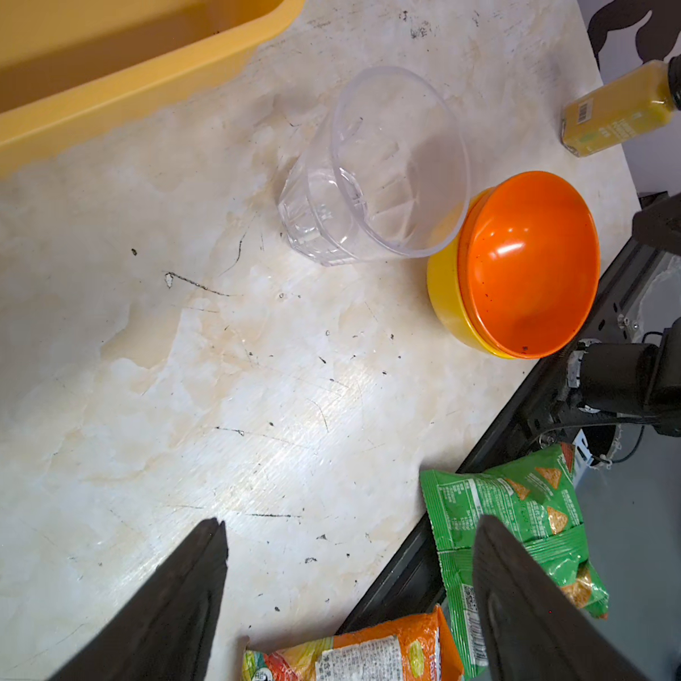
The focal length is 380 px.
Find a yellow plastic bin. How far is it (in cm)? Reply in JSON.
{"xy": [0, 81], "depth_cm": 17.2}
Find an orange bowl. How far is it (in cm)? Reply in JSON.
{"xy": [530, 247], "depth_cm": 28.3}
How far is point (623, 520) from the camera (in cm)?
43.9
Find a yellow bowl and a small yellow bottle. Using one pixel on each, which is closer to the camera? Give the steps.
Yellow bowl: at (443, 285), depth: about 25.3 cm
Small yellow bottle: at (629, 107), depth: about 34.7 cm
Depths: 25.3 < 34.7
Answer: yellow bowl
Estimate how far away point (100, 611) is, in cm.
18.9
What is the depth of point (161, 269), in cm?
20.7
